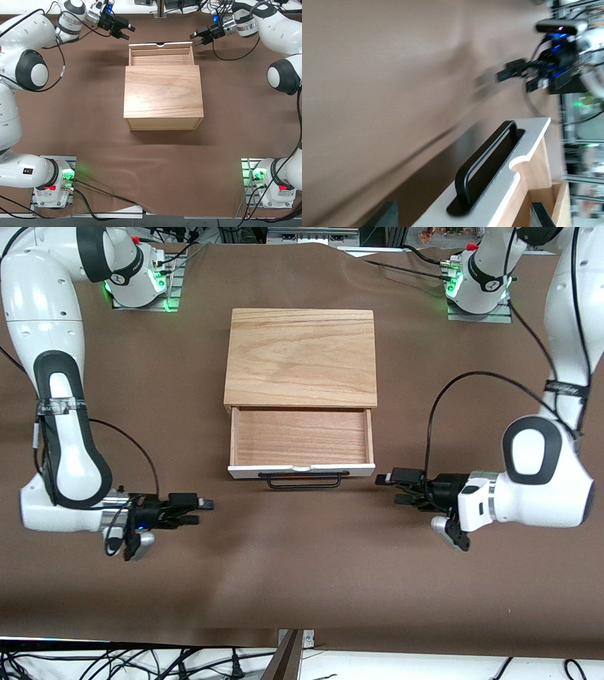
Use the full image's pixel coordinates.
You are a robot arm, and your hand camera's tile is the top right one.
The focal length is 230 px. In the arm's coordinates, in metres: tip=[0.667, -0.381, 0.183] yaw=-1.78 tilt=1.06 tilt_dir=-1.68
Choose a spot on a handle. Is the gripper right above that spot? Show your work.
Handle: pixel (483, 168)
Spot straight below the gripper: (326, 176)
Offset right in the picture ~ 0.115 m
Offset up in the picture ~ 0.001 m
Picture right, in the arm's axes = (cos(yaw), sin(yaw)) = (cos(-1.78), sin(-1.78)) = (-0.208, -0.978)
Picture up, in the arm's axes = (-sin(yaw), cos(yaw)) = (0.978, -0.208)
Move = offset right * picture right + offset up * picture up = 0.115 * (-0.208, -0.978) + 0.001 * (0.978, -0.208) = (-0.023, -0.113) m
Goal = tip + move = (0.667, -0.381) + (-0.023, -0.113) = (0.644, -0.494) m
Distance to move = sqrt((-0.023)**2 + (-0.113)**2) = 0.115 m
Lined up (within 0.02 m)? 0.115 >= 0.02, so no
